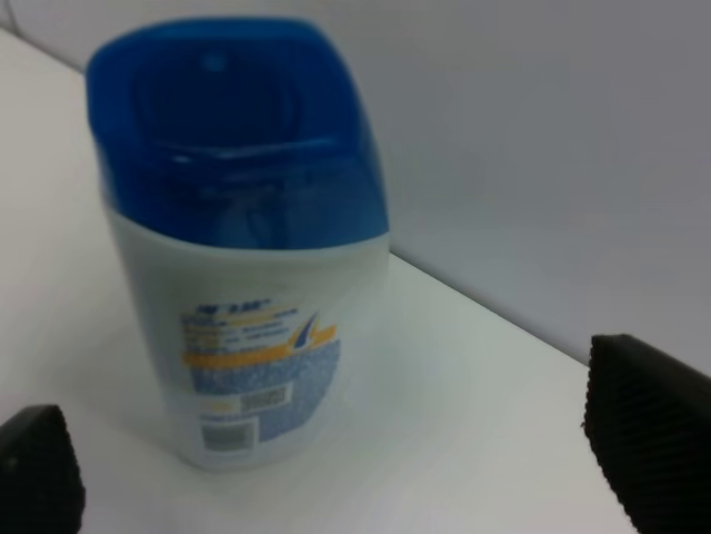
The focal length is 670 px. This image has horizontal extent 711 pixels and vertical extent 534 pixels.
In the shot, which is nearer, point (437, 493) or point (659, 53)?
point (659, 53)

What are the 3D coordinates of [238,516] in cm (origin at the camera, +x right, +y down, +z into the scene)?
(-4.2, 8.7, 23.8)

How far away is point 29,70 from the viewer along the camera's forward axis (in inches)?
13.18

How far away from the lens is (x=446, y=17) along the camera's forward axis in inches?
8.31

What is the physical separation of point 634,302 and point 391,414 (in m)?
0.102

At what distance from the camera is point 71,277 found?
27.6cm

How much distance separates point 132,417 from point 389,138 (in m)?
0.141

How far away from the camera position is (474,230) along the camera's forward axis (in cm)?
27.3

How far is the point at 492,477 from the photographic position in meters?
0.266

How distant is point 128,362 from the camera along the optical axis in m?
0.261

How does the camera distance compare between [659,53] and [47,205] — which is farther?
[47,205]

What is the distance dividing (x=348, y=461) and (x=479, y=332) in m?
0.086

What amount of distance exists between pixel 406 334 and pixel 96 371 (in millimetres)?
126

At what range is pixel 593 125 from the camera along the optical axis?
20.8 cm

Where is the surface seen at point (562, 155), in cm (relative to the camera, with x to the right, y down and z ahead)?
(6.7, -3.7, 22.2)

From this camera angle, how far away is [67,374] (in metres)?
0.253

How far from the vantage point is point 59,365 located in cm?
25.4

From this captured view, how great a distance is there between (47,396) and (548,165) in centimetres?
19.5

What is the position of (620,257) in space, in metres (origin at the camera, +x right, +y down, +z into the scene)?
(0.093, -0.004, 0.241)

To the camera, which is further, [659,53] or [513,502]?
[513,502]

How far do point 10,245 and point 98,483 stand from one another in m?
0.107
